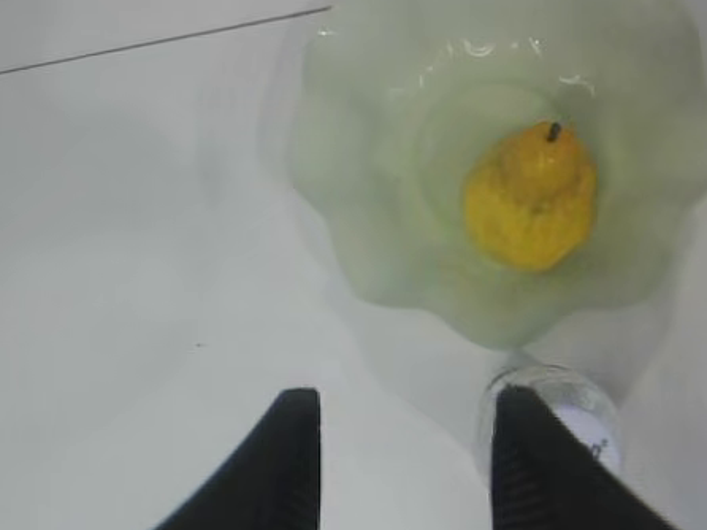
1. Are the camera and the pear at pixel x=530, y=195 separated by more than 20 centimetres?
yep
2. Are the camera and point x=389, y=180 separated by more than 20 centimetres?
yep
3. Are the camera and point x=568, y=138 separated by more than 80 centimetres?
nope
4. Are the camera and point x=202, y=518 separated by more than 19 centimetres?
nope
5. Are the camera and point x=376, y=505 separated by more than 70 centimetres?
nope
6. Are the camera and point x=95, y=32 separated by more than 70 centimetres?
nope
